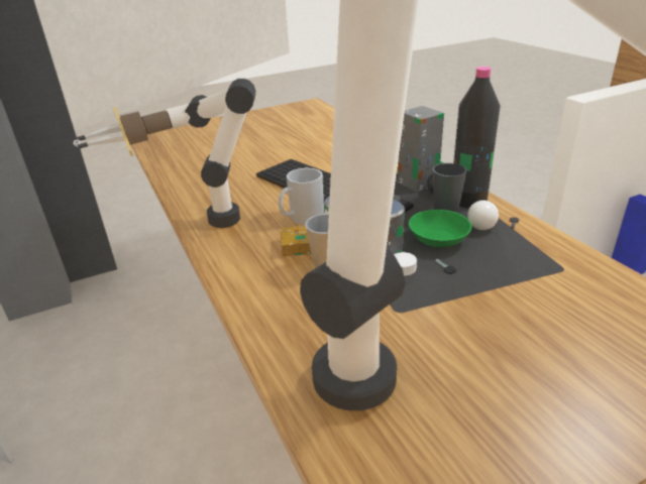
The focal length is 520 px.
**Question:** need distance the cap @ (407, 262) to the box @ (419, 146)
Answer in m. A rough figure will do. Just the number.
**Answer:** 0.4

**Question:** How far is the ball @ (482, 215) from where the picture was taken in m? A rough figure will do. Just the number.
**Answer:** 1.1

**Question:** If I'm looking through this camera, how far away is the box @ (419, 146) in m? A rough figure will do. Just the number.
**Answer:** 1.2

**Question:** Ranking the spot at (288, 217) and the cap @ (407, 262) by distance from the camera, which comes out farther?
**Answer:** spot at (288, 217)

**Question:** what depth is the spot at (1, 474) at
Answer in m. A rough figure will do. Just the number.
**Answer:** 1.6

